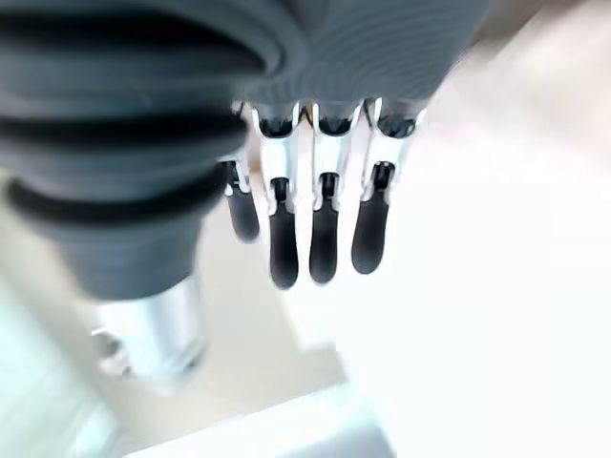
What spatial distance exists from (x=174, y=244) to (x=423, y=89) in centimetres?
7.4

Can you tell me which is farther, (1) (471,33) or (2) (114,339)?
(2) (114,339)

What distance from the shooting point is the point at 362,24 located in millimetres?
56

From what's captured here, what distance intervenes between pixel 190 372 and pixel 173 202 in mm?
96

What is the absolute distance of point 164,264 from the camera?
0.259 feet

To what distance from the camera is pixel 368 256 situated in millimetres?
129

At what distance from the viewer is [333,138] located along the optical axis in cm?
11.8

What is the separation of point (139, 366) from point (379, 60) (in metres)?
0.130

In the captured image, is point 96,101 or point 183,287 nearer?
point 96,101

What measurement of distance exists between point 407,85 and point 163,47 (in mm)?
57

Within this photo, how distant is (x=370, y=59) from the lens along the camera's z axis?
65 millimetres

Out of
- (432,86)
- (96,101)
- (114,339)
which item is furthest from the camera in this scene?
(114,339)

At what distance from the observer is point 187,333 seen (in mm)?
116

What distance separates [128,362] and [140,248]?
72 mm

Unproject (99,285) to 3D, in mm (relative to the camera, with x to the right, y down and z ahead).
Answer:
(-49, 11, 78)

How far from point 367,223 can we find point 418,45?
72mm

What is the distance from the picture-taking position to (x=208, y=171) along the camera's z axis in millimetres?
69

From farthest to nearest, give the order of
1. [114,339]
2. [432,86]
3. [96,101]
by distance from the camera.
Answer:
1. [114,339]
2. [432,86]
3. [96,101]

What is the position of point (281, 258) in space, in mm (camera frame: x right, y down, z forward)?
(-4, 6, 131)

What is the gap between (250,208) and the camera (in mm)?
152

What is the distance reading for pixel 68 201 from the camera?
0.062 m

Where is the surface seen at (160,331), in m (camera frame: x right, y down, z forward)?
(-0.044, 0.030, 0.102)

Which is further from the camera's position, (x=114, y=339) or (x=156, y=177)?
(x=114, y=339)
